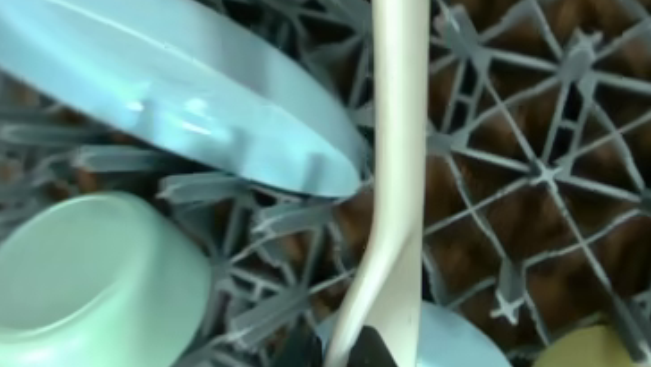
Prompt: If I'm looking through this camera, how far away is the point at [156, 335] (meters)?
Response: I'd estimate 0.278 m.

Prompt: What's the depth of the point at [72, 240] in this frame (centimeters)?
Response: About 29.4 cm from the camera.

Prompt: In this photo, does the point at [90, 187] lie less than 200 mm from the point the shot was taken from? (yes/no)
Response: no

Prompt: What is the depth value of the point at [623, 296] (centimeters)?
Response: Looks like 29.1 cm.

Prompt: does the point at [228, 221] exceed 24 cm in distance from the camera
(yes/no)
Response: yes

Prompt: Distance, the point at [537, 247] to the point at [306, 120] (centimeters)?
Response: Straight line: 17.4 cm.

